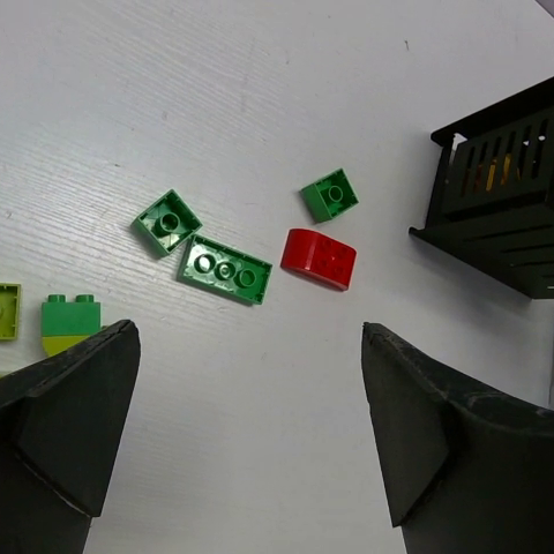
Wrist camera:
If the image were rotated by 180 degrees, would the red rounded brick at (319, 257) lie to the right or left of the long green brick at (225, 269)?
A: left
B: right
A
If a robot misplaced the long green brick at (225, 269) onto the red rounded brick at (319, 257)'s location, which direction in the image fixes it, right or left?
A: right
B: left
B
